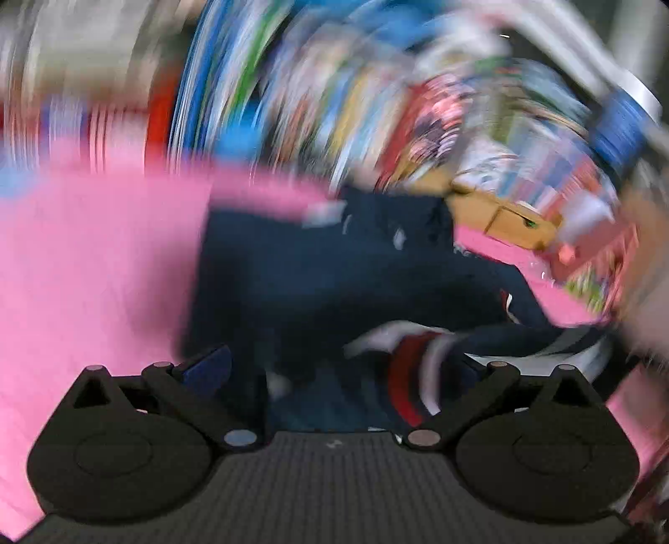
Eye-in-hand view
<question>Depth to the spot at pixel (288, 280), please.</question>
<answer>28.3 cm</answer>
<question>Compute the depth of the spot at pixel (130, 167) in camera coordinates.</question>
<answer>36.0 cm</answer>
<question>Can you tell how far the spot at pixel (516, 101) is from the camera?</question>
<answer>47.2 cm</answer>
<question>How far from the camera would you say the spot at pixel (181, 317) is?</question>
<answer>23.5 cm</answer>
